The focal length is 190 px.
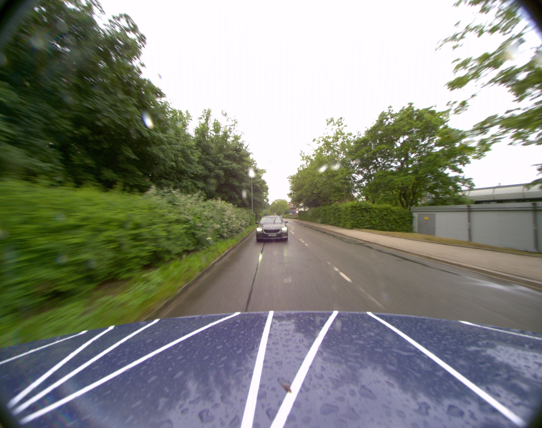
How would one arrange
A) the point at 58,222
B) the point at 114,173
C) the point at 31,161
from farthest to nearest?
1. the point at 114,173
2. the point at 31,161
3. the point at 58,222

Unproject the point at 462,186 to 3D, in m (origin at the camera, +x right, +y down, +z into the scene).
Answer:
(19.88, -3.12, 19.92)

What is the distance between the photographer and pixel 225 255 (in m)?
7.73

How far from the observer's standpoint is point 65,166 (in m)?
8.01

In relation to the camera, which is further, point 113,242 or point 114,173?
point 114,173

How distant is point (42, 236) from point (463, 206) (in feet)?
81.7

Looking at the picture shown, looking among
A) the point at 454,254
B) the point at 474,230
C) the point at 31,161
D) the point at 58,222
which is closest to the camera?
the point at 58,222

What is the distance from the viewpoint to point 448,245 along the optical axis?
28.6 ft

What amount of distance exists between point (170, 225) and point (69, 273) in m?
2.90

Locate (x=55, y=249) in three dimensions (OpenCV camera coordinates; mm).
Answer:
(-3224, 490, 2829)

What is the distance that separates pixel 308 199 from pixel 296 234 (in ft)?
82.0

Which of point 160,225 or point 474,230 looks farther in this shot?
point 474,230

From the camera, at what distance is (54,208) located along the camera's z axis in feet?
11.3

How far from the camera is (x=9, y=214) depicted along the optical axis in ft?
9.90

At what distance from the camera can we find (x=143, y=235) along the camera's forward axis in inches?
166

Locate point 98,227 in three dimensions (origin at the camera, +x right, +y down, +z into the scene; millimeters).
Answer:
(-3238, 213, 3545)

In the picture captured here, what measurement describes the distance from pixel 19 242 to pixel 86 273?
2.93 ft

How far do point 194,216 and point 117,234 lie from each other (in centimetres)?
311

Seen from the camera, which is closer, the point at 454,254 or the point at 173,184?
the point at 454,254

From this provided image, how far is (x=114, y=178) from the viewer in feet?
28.0

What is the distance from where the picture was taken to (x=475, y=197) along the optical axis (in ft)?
84.3

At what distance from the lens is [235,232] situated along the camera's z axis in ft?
41.4

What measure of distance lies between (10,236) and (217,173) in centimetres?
1600
